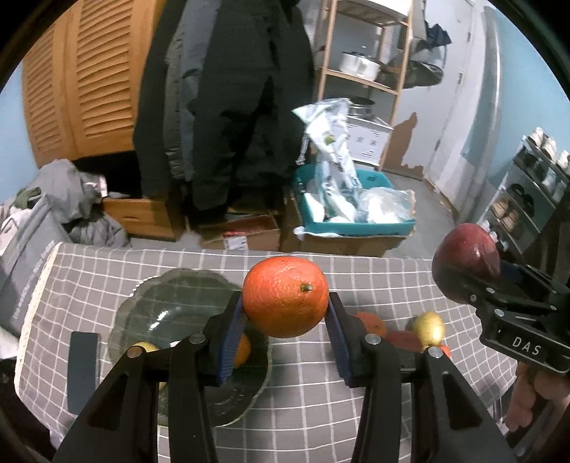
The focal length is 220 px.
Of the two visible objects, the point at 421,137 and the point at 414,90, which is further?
the point at 421,137

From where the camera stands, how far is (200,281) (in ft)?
1.057

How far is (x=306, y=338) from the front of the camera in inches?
11.78

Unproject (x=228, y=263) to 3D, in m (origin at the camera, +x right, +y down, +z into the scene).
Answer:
(-0.097, 0.040, 0.376)

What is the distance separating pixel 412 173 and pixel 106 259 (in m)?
2.119

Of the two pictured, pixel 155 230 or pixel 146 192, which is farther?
pixel 155 230

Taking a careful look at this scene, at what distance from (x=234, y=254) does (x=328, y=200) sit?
32.6 cm

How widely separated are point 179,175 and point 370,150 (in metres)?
0.651

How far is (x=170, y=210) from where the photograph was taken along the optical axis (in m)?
0.747

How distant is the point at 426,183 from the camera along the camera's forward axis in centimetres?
164.5

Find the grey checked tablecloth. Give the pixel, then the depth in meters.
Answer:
(314, 410), 0.225 meters

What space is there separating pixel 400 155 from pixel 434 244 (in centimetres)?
86.7

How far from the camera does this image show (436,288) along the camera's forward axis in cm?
40.4

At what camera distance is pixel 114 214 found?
0.713 meters

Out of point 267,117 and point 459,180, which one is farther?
point 459,180

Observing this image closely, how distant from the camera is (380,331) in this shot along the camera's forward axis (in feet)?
0.920

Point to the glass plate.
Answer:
[160,303]

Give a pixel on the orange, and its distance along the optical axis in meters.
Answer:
(285, 297), 0.092 meters

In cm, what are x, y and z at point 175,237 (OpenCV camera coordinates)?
(-44.6, -1.3, 82.4)

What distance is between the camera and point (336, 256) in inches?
15.94
